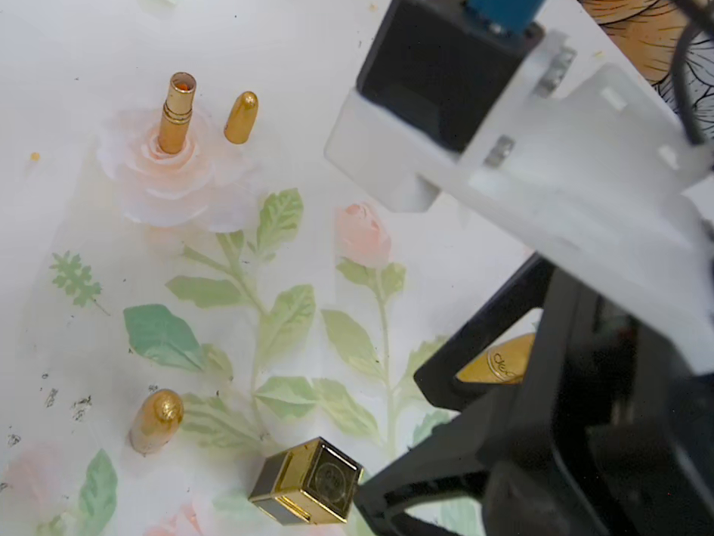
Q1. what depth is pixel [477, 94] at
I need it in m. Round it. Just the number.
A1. 0.11

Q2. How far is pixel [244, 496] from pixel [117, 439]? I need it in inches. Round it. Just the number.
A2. 3

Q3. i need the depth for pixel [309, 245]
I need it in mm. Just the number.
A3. 357

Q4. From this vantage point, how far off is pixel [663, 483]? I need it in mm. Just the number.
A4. 99

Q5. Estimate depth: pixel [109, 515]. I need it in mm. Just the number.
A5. 241

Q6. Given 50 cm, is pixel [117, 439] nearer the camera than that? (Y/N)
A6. Y

